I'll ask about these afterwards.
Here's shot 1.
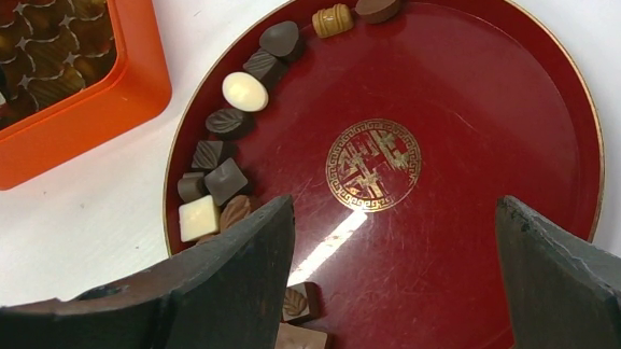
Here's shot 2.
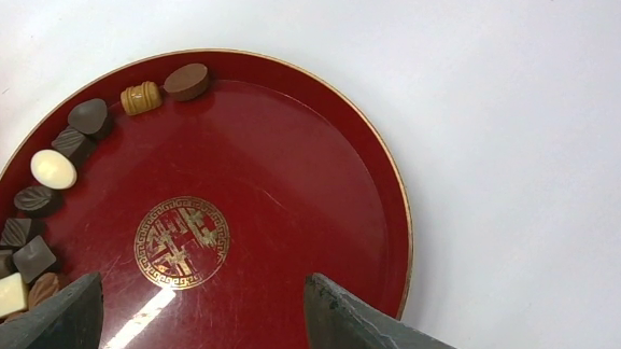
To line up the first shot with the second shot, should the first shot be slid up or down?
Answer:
Down.
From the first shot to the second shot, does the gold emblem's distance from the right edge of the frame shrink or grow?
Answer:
Grow.
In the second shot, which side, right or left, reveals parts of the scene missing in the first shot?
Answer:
Right.
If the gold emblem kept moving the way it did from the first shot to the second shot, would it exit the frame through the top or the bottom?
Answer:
The bottom.
